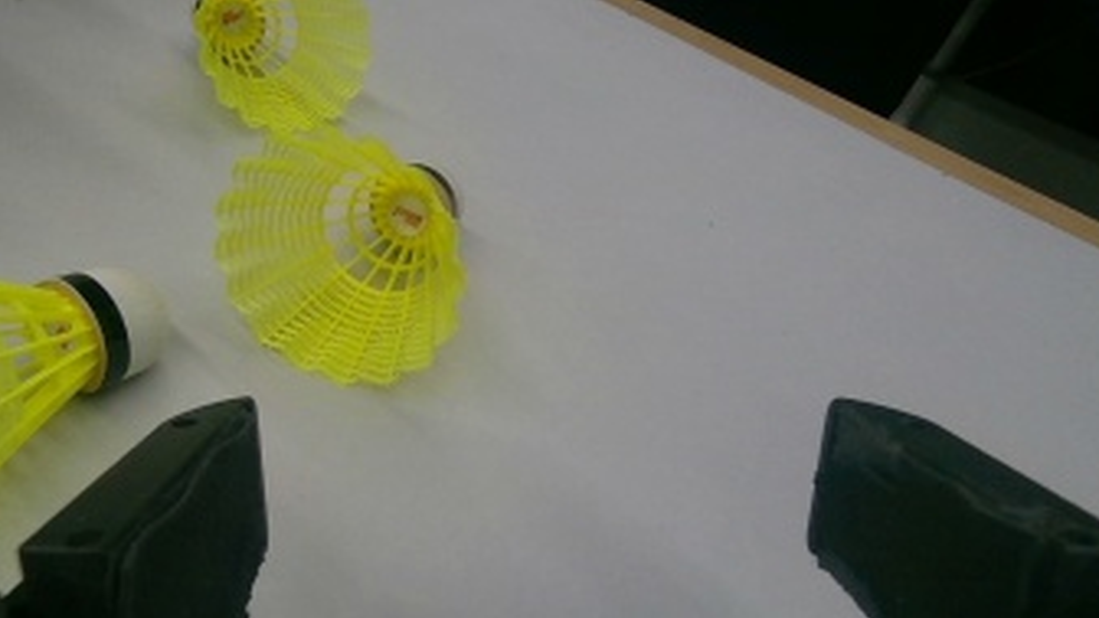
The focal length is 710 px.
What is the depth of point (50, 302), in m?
0.148
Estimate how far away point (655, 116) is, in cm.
33.8
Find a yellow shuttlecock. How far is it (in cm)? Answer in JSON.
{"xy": [338, 259], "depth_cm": 20.4}
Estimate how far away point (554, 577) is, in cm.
15.9
